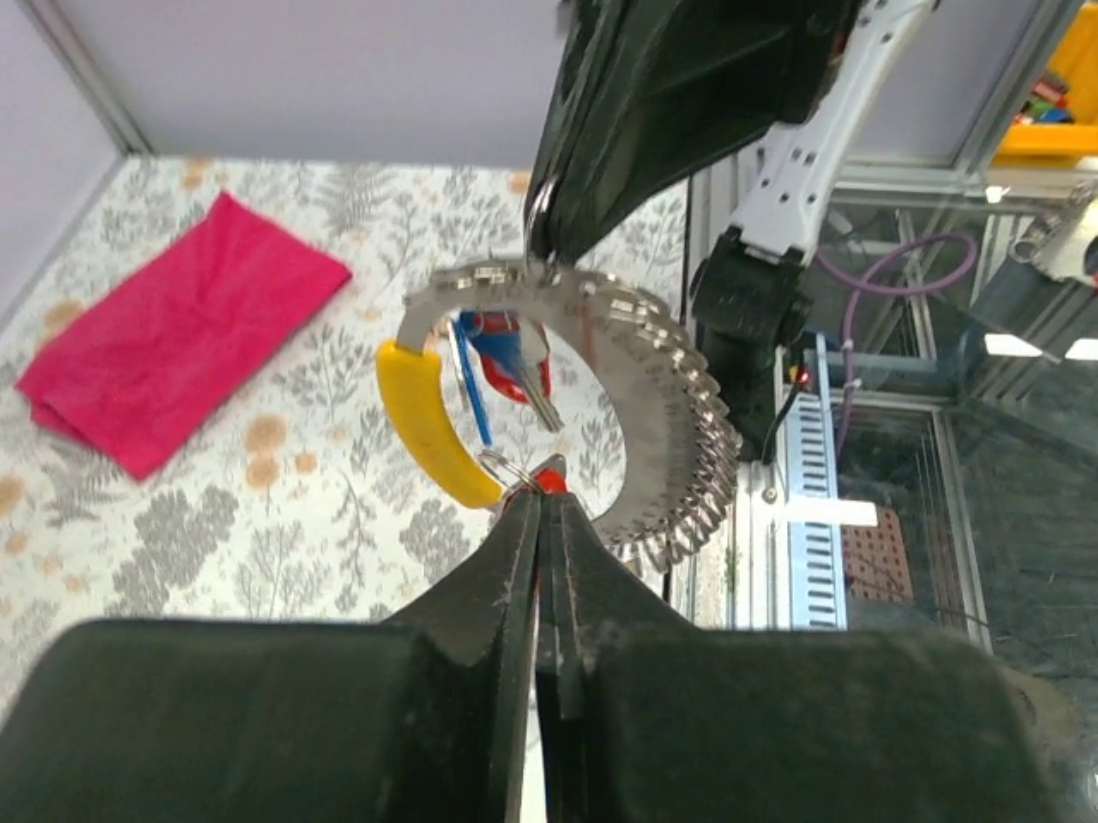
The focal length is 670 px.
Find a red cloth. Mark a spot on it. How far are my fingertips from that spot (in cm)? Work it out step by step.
Where the fingertips would meet: at (536, 504), depth ~ 14.9 cm
Red cloth: at (127, 381), depth ~ 61.7 cm
Ahead = object depth - fingertip depth = 61.7 - 14.9 = 46.8 cm
Right of the fingertips ~ -39.3 cm
Down from the fingertips ~ -5.5 cm
Distance = sqrt(ahead**2 + right**2 + down**2) = sqrt(46.8**2 + (-39.3)**2 + (-5.5)**2) = 61.4 cm
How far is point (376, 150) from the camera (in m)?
0.838
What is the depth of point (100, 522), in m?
0.570
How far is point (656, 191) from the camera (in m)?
0.160
